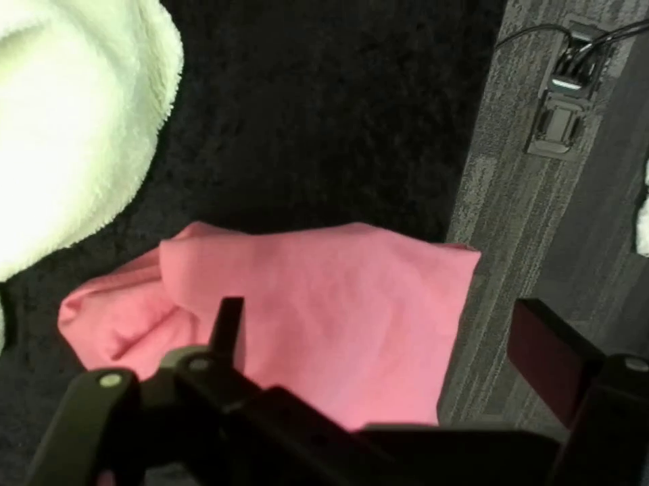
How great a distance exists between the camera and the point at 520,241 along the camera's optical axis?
1.450 meters

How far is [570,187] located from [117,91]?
146.7cm

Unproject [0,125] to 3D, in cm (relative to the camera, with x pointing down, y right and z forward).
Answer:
(-3.9, -10.7, 15.6)

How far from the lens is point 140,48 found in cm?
18.0

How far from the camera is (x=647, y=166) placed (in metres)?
1.465

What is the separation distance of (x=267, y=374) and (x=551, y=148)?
1.344 m

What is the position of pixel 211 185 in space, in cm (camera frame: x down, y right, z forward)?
(-2.8, -5.5, 23.7)

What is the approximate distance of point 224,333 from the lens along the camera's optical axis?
13.1 centimetres

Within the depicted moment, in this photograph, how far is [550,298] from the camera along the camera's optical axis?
5.102ft

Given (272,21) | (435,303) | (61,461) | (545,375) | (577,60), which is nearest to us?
(61,461)

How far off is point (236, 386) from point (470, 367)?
159.7 centimetres

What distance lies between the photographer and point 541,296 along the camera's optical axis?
1.544m

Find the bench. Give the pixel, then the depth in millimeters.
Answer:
(325, 121), 241 millimeters

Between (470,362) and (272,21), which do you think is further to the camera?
(470,362)

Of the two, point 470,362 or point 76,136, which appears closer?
point 76,136

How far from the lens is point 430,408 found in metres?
0.268

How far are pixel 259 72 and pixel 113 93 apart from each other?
7.9cm

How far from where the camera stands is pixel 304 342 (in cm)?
21.2
